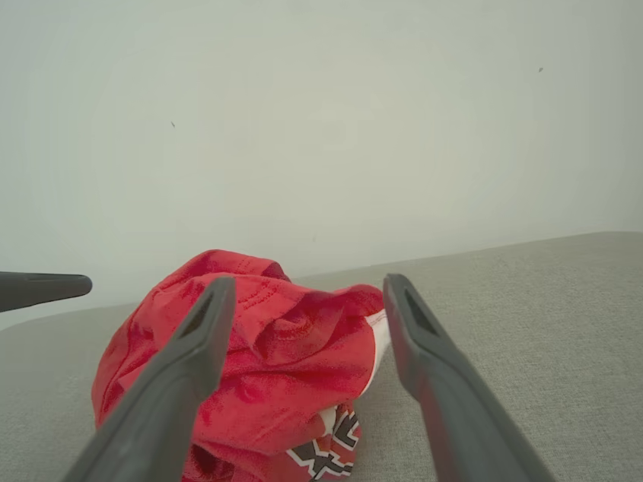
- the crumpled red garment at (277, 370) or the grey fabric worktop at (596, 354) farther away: grey fabric worktop
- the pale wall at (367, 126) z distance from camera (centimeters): 62.0
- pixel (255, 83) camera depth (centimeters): 62.2
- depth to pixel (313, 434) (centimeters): 18.4
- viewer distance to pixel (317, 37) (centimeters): 58.7
